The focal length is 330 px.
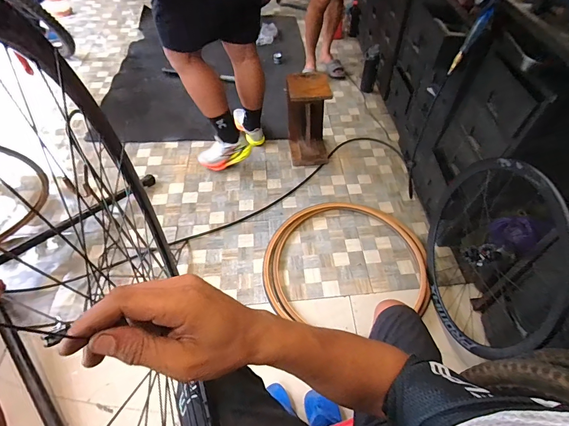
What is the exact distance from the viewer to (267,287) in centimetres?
128.7

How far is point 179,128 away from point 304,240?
99.8cm

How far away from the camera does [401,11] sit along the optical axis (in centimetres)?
183.7

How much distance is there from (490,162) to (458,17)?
59.5 centimetres

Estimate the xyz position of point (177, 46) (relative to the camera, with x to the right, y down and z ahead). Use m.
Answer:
(-0.404, -0.638, 1.323)

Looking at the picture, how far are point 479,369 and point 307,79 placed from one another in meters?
1.347

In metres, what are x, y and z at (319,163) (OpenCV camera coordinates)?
(0.184, -0.256, 1.726)

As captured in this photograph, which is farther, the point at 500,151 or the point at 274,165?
the point at 274,165

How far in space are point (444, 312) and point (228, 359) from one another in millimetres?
1086

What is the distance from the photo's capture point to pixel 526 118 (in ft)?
3.180

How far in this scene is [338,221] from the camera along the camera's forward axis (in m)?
1.500

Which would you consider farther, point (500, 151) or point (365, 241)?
point (365, 241)

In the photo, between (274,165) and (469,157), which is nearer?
(469,157)

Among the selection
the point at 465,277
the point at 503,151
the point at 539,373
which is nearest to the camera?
the point at 539,373

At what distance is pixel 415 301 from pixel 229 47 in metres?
1.288

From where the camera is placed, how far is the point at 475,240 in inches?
47.58

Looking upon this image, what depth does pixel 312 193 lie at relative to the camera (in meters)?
1.601

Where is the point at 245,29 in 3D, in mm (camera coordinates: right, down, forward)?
(-154, -745, 1377)

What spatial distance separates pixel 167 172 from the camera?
5.561ft

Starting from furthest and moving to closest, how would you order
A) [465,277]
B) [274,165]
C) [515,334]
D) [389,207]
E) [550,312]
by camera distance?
[274,165] > [389,207] > [465,277] > [515,334] > [550,312]

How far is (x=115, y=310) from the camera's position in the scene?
24.1 cm

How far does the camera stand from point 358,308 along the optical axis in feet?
4.009

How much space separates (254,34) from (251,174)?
624mm
